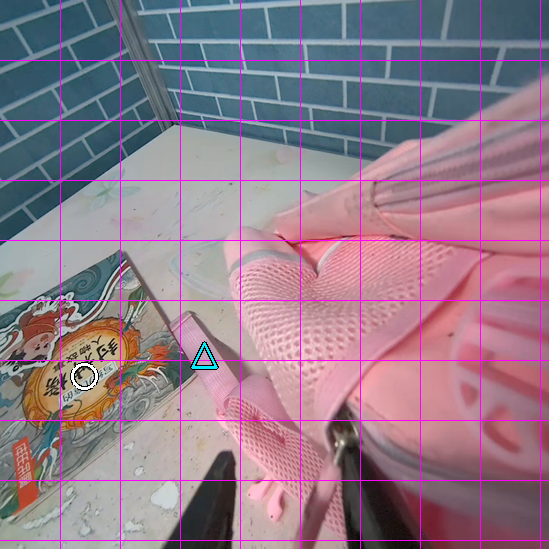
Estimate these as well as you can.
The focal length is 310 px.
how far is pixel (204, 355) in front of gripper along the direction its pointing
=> 18.1 cm
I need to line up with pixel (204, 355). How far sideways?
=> left: 7.5 cm
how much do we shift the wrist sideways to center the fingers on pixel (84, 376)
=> left: 19.8 cm
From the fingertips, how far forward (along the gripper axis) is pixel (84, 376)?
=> 18.2 cm
